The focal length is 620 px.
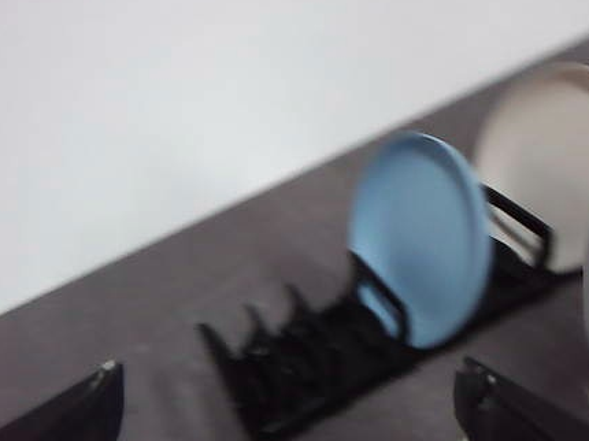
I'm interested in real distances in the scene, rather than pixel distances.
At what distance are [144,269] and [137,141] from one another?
0.169m

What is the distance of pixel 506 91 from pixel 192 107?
0.440 metres

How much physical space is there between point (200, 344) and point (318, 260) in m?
0.170

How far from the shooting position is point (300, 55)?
2.722ft

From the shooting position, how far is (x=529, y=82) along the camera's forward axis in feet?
2.048

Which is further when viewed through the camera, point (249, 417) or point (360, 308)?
point (360, 308)

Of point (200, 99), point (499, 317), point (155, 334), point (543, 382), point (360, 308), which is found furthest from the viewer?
point (200, 99)

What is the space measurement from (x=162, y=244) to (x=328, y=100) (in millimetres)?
306

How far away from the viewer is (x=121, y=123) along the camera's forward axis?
0.790 m

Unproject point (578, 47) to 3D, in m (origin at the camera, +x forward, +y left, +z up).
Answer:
(0.935, -0.416, 0.253)

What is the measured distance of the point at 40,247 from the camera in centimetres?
82.6

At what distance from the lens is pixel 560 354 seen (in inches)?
21.63

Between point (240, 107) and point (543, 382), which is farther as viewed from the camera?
point (240, 107)

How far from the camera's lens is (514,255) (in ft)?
2.043

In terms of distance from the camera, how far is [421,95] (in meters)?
0.923

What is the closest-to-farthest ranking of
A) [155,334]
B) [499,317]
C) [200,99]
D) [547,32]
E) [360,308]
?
[499,317] → [360,308] → [155,334] → [200,99] → [547,32]

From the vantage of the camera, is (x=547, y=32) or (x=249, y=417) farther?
(x=547, y=32)

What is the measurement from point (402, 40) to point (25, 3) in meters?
0.473

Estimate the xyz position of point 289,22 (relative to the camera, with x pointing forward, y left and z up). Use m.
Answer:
(0.805, 0.006, 0.250)

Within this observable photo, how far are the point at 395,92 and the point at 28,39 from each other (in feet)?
1.587

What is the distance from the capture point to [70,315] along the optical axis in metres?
0.799

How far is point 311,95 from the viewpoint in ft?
2.831

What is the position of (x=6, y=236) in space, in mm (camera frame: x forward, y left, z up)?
(802, 371, -21)
